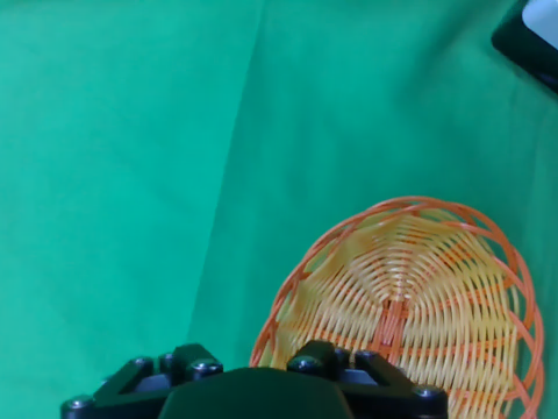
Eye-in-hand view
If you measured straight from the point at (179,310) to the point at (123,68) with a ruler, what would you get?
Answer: 14.1 centimetres.
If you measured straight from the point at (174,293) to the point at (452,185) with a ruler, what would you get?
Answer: 17.2 centimetres.
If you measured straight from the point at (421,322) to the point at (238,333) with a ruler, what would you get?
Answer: 10.2 centimetres.
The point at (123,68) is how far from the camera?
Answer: 29.6 centimetres.
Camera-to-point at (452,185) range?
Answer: 31.0 centimetres.
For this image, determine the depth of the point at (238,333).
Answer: 29.7 centimetres.
